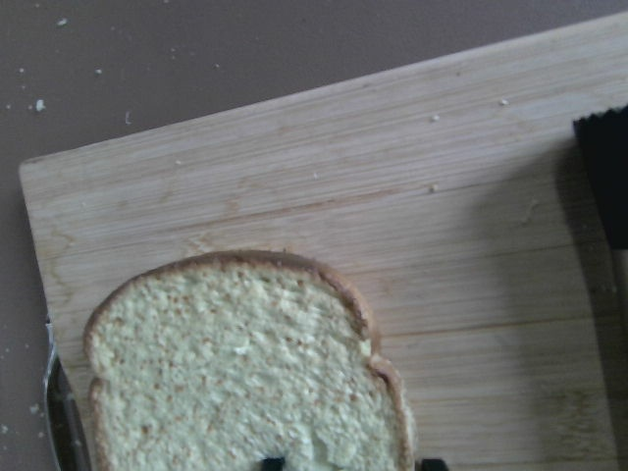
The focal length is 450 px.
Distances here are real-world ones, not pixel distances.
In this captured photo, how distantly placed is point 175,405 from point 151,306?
0.113 feet

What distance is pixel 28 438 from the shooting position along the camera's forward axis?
0.214 m

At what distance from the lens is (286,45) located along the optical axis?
0.556 ft

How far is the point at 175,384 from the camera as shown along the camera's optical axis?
15.1cm

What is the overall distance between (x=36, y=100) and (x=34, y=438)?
0.156 meters

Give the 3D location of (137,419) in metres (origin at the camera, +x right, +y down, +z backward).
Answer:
(-0.061, 0.064, -0.156)

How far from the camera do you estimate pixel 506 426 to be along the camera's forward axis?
14.5 cm

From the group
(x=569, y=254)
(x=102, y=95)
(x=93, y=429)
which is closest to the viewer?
(x=569, y=254)

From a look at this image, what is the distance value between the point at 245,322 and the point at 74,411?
4.45 inches

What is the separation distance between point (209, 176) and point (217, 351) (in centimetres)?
6.1

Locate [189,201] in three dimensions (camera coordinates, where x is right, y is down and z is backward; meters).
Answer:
(-0.046, -0.012, -0.165)

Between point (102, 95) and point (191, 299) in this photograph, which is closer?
point (191, 299)

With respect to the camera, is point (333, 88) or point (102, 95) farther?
point (102, 95)

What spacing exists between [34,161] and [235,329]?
0.110 m

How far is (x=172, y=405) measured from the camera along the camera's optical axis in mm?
153

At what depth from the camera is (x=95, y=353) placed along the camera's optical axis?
0.515 ft

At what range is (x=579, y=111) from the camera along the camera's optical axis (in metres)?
0.133

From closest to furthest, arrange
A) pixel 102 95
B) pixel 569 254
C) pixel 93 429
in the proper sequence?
1. pixel 569 254
2. pixel 93 429
3. pixel 102 95

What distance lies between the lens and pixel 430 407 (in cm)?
15.0

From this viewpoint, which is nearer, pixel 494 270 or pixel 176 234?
pixel 494 270

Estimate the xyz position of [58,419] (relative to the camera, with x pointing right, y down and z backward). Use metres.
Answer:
(-0.115, 0.083, -0.203)

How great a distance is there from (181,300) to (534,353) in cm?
11.3

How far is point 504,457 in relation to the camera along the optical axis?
14.5 cm
